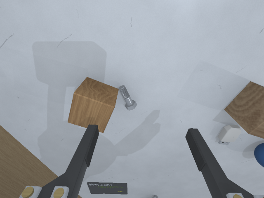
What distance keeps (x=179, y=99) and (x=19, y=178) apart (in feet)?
9.349

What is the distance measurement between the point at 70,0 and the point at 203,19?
0.115m

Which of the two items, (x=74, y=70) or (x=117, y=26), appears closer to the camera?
(x=117, y=26)

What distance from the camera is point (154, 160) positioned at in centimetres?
22.2

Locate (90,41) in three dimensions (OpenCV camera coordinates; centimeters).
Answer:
(-4.0, -5.6, 12.1)

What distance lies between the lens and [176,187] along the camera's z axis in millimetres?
274

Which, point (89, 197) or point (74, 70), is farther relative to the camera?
point (89, 197)

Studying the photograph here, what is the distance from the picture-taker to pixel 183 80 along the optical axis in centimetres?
14.1

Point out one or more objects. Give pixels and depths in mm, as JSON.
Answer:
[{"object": "plug", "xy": [229, 134], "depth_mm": 171}, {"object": "bolt", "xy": [127, 99], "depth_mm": 143}, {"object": "block", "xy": [93, 104], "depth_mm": 114}, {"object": "card", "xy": [107, 188], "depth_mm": 279}]

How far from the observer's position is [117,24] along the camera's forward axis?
0.113 metres

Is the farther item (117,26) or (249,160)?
(249,160)

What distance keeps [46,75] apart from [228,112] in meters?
0.218

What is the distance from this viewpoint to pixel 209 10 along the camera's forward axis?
0.351 ft

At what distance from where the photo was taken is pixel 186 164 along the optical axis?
22.8 cm

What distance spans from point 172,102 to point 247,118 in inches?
3.03

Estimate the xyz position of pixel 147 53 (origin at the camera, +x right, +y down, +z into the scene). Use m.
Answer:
(0.016, -0.046, 0.126)

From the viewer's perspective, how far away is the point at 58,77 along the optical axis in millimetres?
141

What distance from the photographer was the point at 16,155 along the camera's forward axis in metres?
1.645
